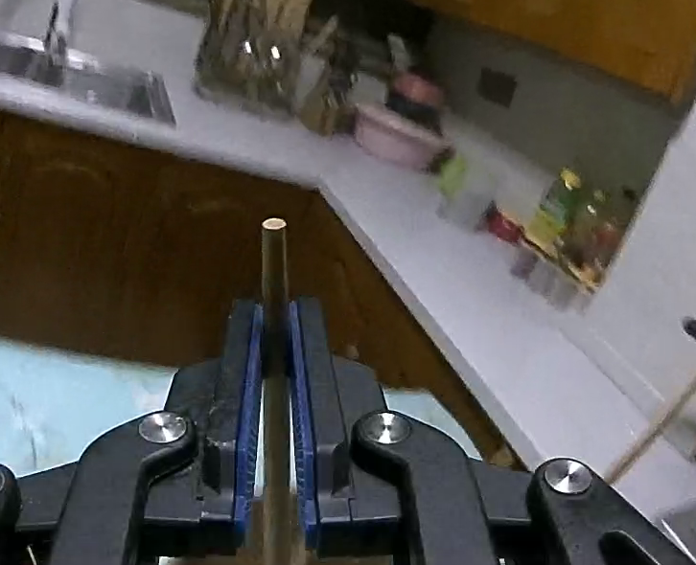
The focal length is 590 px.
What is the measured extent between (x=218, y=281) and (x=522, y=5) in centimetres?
97.8

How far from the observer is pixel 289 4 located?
1.488 m

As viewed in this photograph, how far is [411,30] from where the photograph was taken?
76.94 inches

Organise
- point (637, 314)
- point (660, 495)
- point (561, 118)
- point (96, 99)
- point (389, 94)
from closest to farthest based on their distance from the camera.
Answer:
point (660, 495)
point (637, 314)
point (96, 99)
point (561, 118)
point (389, 94)

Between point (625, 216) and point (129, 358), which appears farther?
point (129, 358)

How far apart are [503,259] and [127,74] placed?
1103 millimetres

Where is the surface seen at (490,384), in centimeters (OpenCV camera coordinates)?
(19.9, 14.6, 80.5)

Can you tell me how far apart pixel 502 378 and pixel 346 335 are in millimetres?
397

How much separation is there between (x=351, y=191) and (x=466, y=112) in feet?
2.212

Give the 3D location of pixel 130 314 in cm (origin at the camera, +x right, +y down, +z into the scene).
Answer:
(-52.6, 9.1, 138.8)

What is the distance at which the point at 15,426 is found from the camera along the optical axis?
0.467 meters

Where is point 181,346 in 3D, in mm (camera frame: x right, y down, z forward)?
(-426, 174, 1498)

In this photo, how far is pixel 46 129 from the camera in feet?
3.492

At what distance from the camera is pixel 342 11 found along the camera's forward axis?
1.818 metres

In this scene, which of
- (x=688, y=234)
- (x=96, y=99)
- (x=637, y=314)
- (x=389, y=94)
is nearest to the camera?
(x=688, y=234)

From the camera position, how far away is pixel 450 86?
1884mm

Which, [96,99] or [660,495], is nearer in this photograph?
[660,495]

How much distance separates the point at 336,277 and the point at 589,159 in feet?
2.286

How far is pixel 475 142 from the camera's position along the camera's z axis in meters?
1.741

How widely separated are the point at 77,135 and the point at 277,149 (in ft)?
1.632

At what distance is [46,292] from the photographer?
4.166 feet

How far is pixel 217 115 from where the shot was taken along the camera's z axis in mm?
1475

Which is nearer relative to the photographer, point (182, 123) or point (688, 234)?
point (688, 234)
